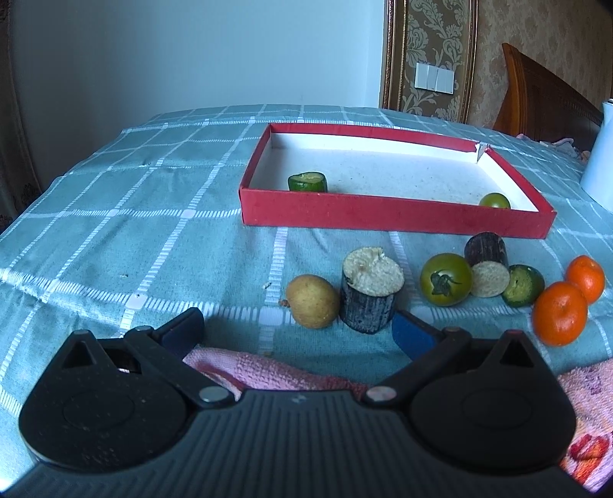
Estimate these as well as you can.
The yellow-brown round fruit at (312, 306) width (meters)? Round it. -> 0.03 meters
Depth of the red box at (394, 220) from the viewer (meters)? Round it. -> 0.21 meters
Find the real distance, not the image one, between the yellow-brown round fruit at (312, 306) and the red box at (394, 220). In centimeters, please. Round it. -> 11 centimeters
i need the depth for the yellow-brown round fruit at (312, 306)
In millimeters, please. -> 140 millimeters
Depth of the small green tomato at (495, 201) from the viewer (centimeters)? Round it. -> 22 centimeters
